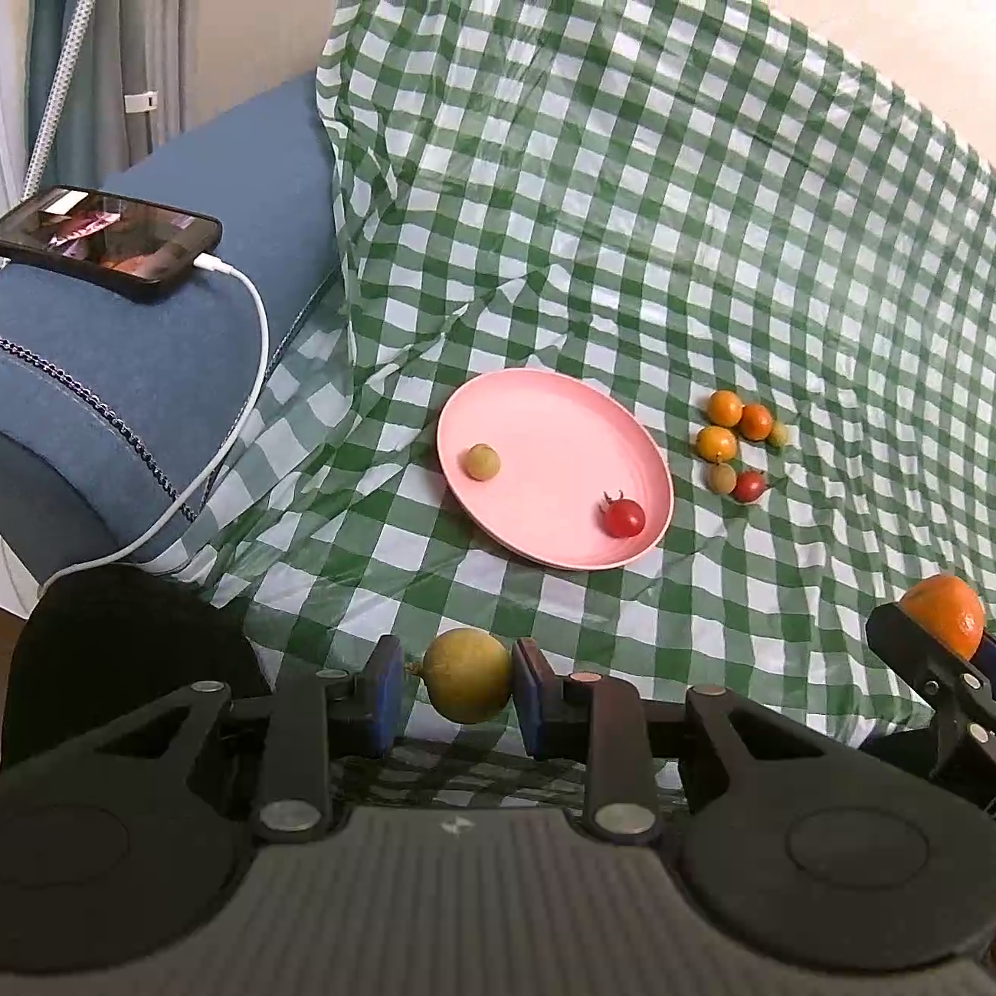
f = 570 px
Check whether the width of the pink plate is under 9.9 in. (yes/no)
yes
When you look at this photo, can you tell me which of the two, the small yellow fruit @ column 482, row 461 or the orange tomato @ column 754, row 423, is positioned farther away from the camera that took it? Reply in plain English.
In this photo, of the small yellow fruit @ column 482, row 461 and the orange tomato @ column 754, row 423, the more distant one is the orange tomato.
Which is the far one, the orange fruit @ column 941, row 603 or the red tomato @ column 622, row 516? Reply in plain English.
Of the orange fruit @ column 941, row 603 and the red tomato @ column 622, row 516, the one with the larger depth is the red tomato.
